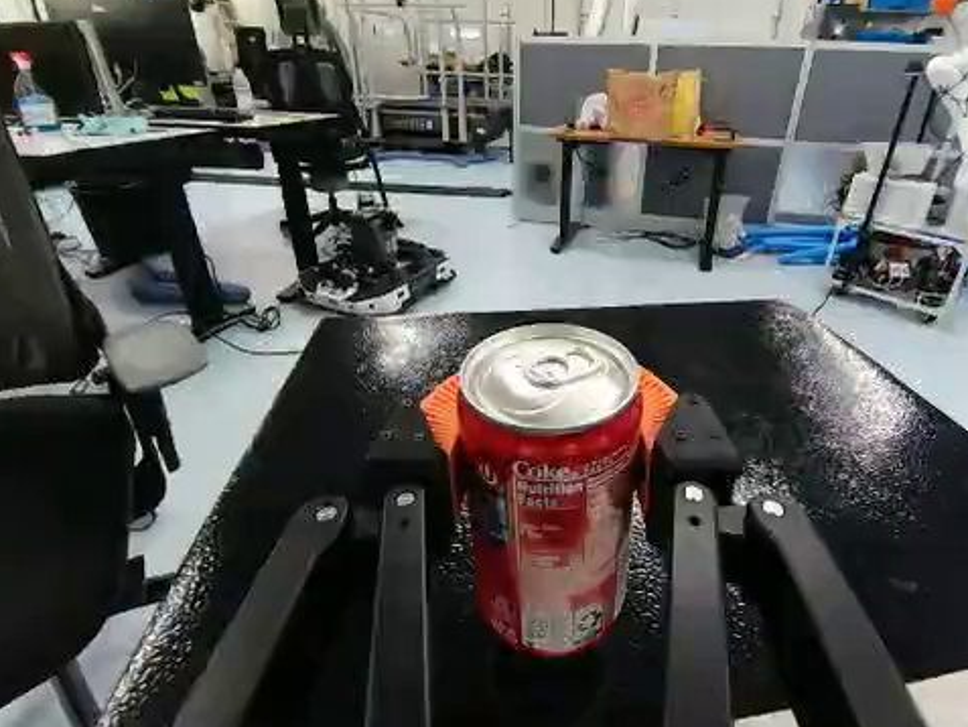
the red can located at [546, 390] len: 11.5 cm.
the red can located at [546, 390] depth value: 14.5 cm.
the red can located at [546, 390] width, estimated: 5.1 cm.
